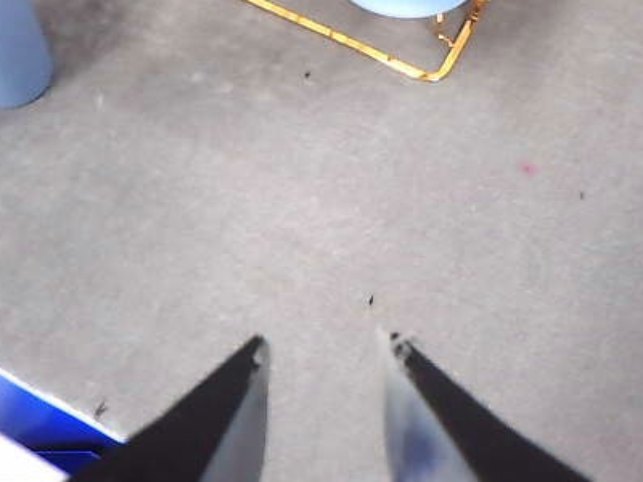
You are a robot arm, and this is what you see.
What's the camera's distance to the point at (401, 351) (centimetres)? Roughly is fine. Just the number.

12

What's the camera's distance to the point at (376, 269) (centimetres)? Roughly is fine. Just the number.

43

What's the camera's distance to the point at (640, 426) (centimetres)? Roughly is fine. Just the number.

40

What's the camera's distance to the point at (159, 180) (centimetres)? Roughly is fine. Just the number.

46

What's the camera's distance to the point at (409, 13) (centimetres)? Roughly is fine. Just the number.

40

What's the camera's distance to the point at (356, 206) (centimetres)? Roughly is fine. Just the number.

45

